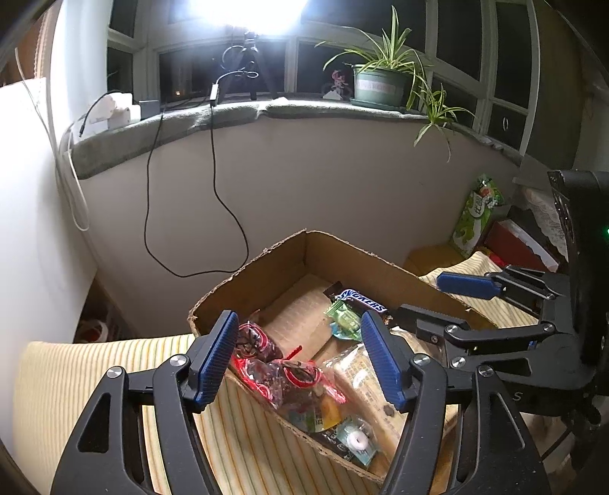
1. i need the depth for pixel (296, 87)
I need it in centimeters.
95.0 centimeters
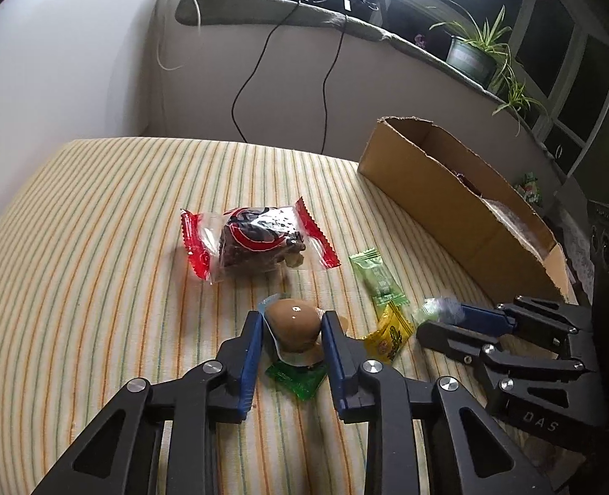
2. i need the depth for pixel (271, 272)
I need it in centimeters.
14.7 centimeters
